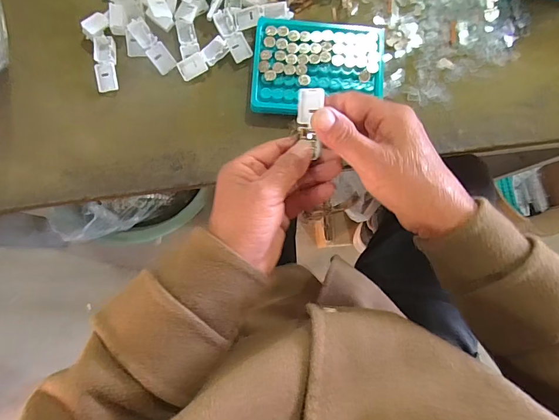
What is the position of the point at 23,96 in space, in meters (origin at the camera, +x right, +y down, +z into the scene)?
(-0.248, -0.109, 0.353)

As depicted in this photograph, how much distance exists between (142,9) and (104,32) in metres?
0.045

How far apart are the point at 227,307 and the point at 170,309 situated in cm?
3.9

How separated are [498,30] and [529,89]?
0.071 metres

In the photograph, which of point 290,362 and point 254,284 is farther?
point 254,284

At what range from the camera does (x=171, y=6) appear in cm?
36.4

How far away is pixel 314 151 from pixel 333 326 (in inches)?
5.16

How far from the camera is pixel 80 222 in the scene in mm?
891

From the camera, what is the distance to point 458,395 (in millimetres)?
208

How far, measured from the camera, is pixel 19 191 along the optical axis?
343mm

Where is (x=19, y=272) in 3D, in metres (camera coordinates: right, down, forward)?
(-0.725, 0.173, 1.015)

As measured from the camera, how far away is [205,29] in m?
0.377

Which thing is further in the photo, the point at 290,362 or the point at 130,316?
the point at 130,316

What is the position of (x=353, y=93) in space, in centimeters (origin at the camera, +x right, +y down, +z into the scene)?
(5.6, -8.8, 27.7)

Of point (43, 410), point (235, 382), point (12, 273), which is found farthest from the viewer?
point (12, 273)

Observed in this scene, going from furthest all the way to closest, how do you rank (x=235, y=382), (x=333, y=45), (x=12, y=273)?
(x=12, y=273)
(x=333, y=45)
(x=235, y=382)

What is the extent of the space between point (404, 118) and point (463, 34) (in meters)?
0.216

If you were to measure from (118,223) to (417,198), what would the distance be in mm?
781

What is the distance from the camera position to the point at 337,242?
0.903m

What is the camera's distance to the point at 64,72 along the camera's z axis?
0.359m

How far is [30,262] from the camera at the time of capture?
101.2 centimetres

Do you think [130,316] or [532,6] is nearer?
[130,316]

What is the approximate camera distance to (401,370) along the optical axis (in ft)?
0.745
